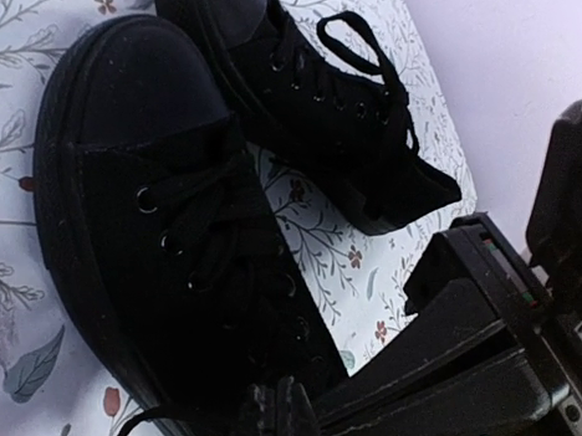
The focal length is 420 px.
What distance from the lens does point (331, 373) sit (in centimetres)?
15.8

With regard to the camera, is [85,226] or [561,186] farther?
[85,226]

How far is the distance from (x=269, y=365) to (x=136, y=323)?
0.049 meters

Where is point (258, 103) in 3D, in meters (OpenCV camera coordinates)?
(-0.016, -0.055, 0.198)

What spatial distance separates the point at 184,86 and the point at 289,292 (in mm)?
83

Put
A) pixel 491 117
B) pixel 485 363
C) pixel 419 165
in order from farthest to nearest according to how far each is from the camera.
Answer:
1. pixel 491 117
2. pixel 419 165
3. pixel 485 363

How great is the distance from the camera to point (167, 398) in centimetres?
12.9

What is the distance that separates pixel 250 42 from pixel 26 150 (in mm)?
109

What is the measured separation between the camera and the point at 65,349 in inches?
5.09

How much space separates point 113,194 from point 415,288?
12.0 centimetres

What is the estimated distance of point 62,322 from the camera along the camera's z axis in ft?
0.429

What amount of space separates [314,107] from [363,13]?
11.68 inches

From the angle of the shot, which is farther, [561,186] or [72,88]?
[72,88]

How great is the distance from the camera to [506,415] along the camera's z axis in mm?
96

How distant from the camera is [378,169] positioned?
0.239 meters

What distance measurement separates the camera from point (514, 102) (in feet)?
2.108

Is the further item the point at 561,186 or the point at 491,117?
the point at 491,117

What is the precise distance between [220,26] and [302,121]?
66mm

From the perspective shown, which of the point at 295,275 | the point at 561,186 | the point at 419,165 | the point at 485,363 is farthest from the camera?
the point at 419,165

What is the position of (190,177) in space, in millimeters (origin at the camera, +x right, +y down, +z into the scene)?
(-32, -13, 132)

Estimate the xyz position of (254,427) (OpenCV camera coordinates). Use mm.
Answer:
(-7, 41, 75)

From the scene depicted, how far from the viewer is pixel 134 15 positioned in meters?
0.135

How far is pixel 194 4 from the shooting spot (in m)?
0.163
